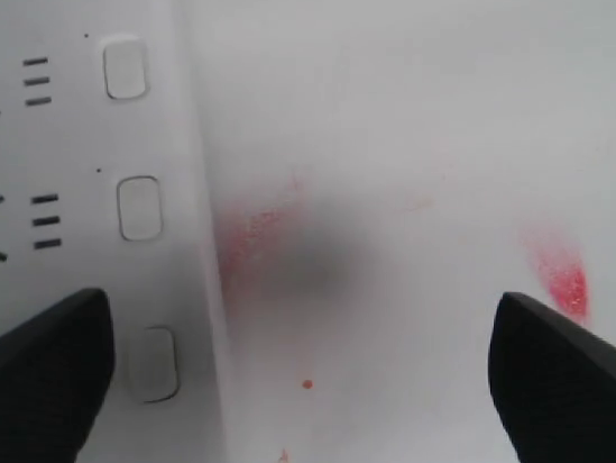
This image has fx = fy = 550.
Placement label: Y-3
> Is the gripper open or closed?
Open, fingers apart
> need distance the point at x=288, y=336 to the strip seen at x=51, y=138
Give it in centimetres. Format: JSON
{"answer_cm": 9.2}
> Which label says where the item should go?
The item should go to Y-3.
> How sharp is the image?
The image is rather soft and slightly blurry.
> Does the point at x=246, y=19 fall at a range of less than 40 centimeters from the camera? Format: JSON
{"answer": true}
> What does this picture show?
A white strip with rounded buttons and dark slots lies on a white surface marked with red smears, with two dark gripper fingers at the lower edges.
